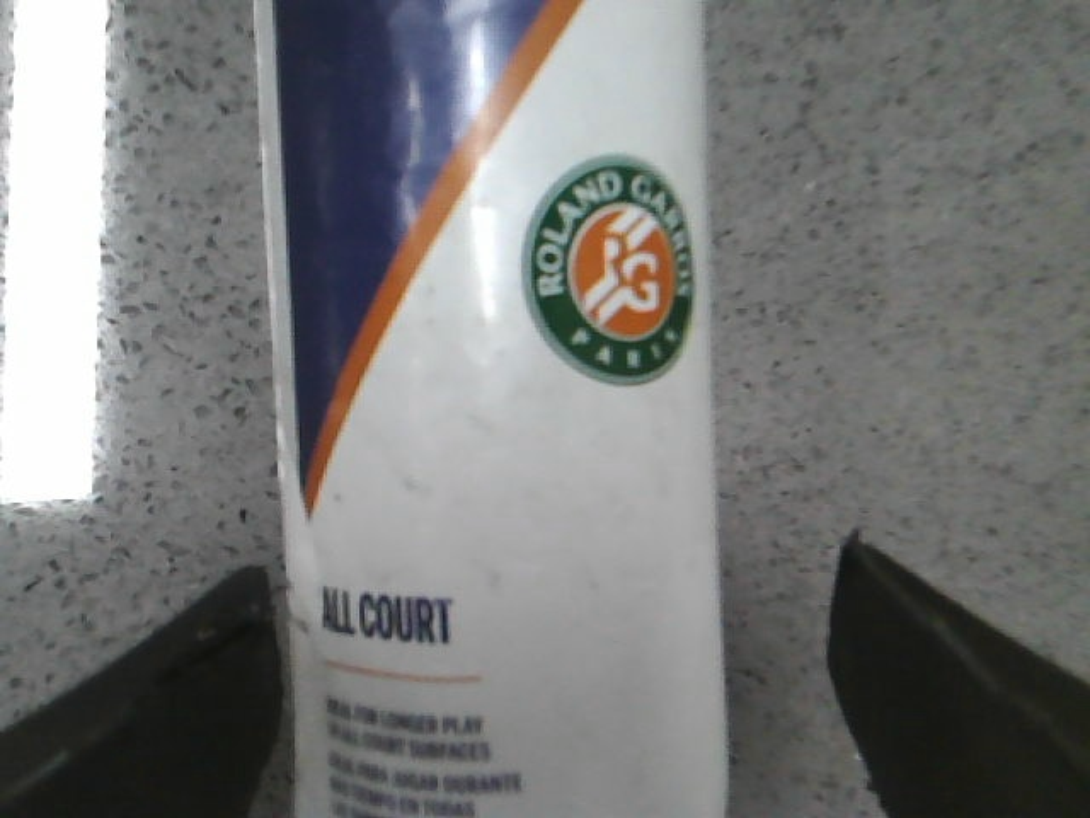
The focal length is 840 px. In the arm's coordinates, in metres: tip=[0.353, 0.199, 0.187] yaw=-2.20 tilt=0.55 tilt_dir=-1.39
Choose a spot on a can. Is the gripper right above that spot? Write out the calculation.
Can: pixel (486, 213)
Spot straight below the gripper: (561, 619)
Error right in the picture ≈ -0.012 m
Error up in the picture ≈ 0.053 m
Picture right, in the arm's axes = (cos(yaw), sin(yaw)) = (cos(-2.20), sin(-2.20)) = (-0.589, -0.808)
Picture up, in the arm's axes = (-sin(yaw), cos(yaw)) = (0.808, -0.589)
Move = error right × picture right + error up × picture up = -0.012 × (-0.589, -0.808) + 0.053 × (0.808, -0.589) = (0.050, -0.022) m
Goal = tip + move = (0.353, 0.199) + (0.050, -0.022) = (0.403, 0.177) m
Distance to move = √(0.050² + (-0.022)²) = 0.055 m
Lined up (within 0.02 m)? 0.055 ≥ 0.02, so no
